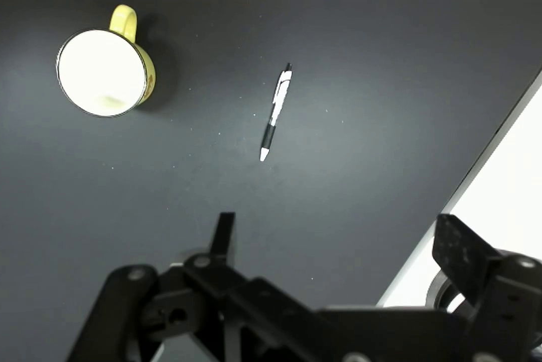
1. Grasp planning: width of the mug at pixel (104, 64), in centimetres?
10.0 cm
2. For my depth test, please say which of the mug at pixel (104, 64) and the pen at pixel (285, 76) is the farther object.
the pen
